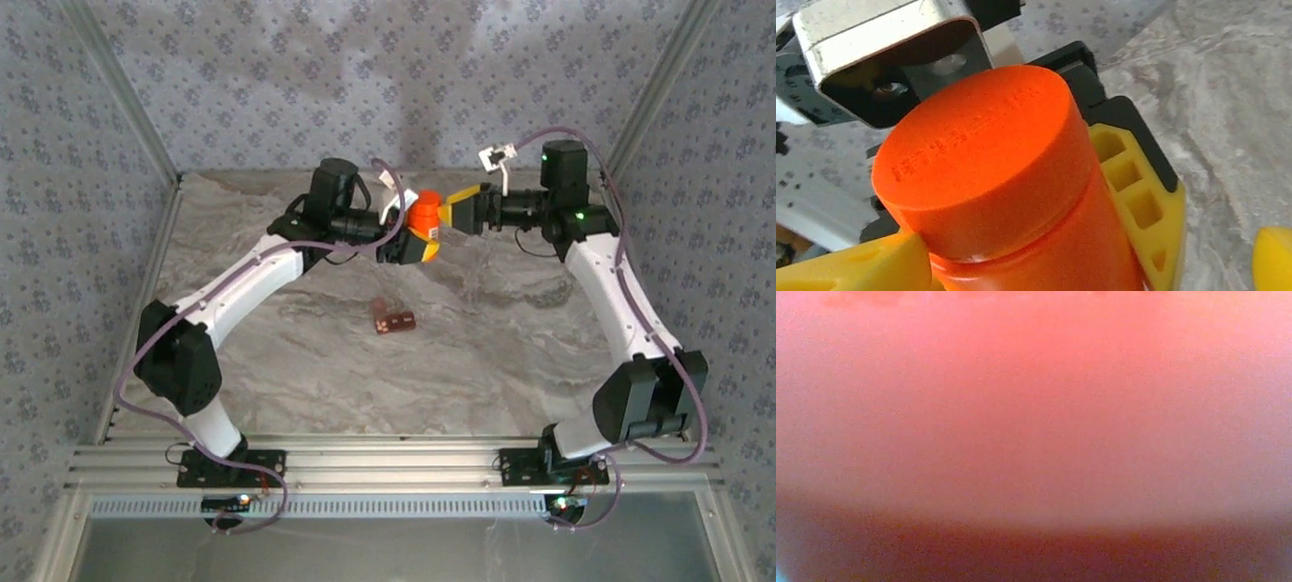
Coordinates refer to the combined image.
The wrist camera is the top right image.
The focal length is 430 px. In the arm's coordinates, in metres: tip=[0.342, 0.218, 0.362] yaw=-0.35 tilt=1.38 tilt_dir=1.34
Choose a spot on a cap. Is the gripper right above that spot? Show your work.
Cap: pixel (981, 142)
Going straight down, the gripper lands at: (1091, 250)
Error right in the image: about -0.008 m
Error up in the image: about 0.012 m
Image right, in the arm's axes = (cos(yaw), sin(yaw)) = (cos(-0.35), sin(-0.35)) = (0.939, -0.343)
Image up, in the arm's axes = (-sin(yaw), cos(yaw)) = (0.343, 0.939)
Move = error right * image right + error up * image up = -0.008 * (0.939, -0.343) + 0.012 * (0.343, 0.939) = (-0.003, 0.014) m
New position = tip + move = (0.342, 0.218) + (-0.003, 0.014) = (0.339, 0.232) m
Length of the move = sqrt((-0.003)^2 + 0.014^2) = 0.014 m
Lined up (within 0.02 m)? 0.014 < 0.02, so yes
